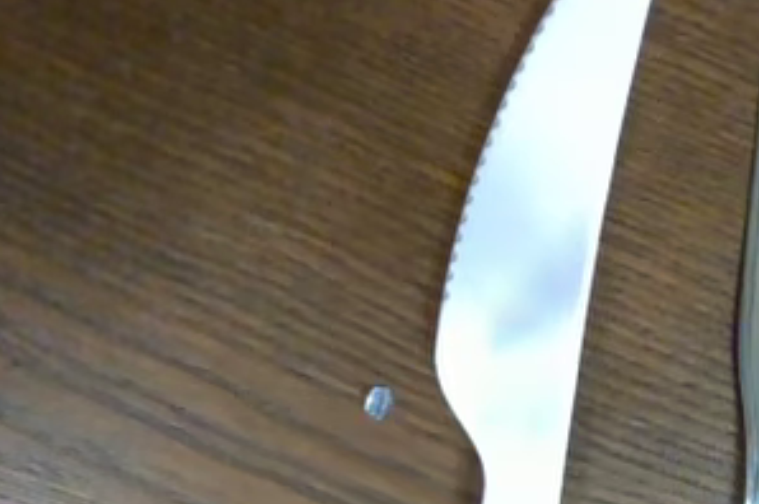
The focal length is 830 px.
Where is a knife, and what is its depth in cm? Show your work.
Pixel: (538, 192)
Edge pixels: (437, 349), (576, 368)
Span in the image = sqrt((576 - 437)^2 + (368 - 349)^2) = 140 px
Physical span: about 2.2 cm
Distance from the camera = focal length * physical span / span in the image = 830 * 2.2 / 140 = 13.0 cm
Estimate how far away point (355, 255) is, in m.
0.13
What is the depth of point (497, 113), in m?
0.13
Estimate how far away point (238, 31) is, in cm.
12.3
